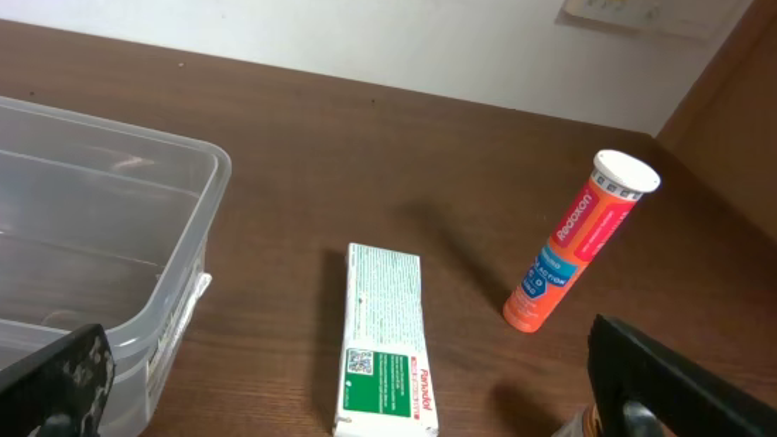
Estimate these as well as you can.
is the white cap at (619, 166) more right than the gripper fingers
yes
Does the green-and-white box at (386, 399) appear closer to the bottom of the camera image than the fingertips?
yes
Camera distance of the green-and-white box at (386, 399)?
22.9 centimetres
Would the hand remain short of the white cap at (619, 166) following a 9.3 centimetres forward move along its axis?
yes
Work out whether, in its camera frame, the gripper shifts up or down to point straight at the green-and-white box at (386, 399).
down
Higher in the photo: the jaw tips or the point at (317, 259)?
the point at (317, 259)
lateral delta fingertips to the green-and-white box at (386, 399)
right by 2.7 centimetres
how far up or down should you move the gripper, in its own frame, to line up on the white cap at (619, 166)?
down by 2.6 centimetres
